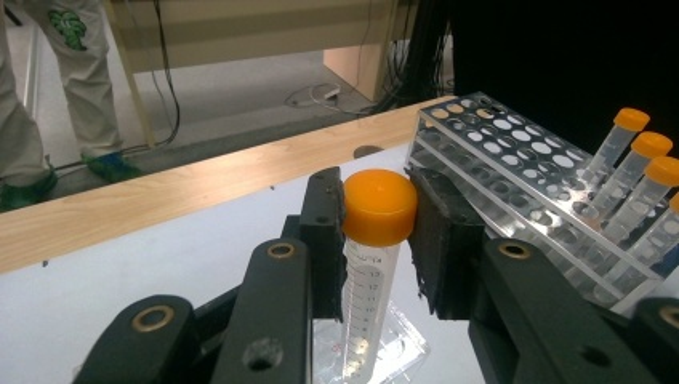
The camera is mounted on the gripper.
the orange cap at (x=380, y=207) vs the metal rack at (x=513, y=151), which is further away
metal rack
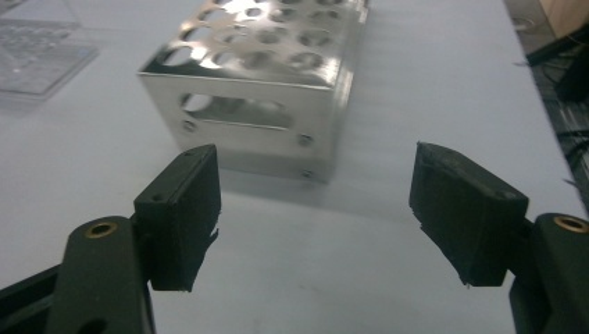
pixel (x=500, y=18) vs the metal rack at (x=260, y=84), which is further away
pixel (x=500, y=18)
